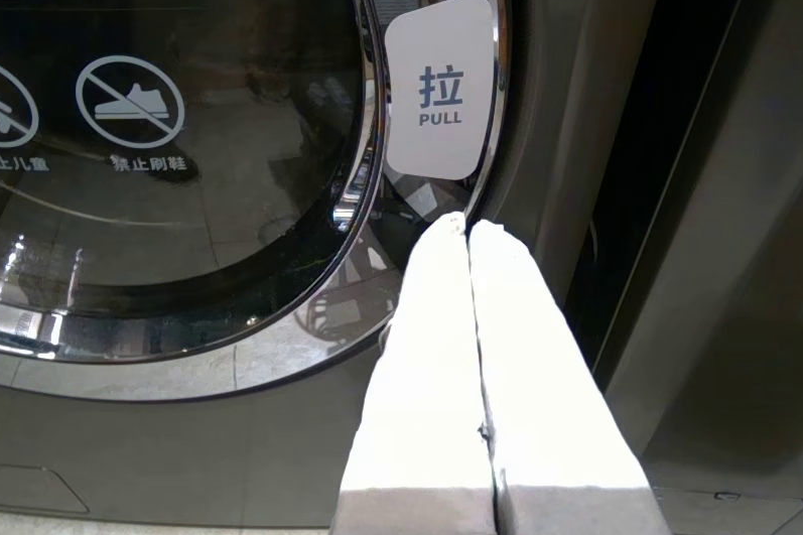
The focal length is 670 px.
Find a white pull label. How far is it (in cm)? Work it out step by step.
Location: (439, 39)
Endpoints: (392, 87), (492, 86)
Apparent size = sqrt((492 - 392)^2 + (87 - 86)^2) = 100 px
Real size: about 4.9 cm
Distance = focal length * real size / apparent size = 670 * 4.9 / 100 = 32.8 cm
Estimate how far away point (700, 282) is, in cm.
43.1
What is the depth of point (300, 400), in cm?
53.1
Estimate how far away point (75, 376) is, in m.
0.494
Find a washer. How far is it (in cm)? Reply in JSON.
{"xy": [81, 296], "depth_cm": 45.3}
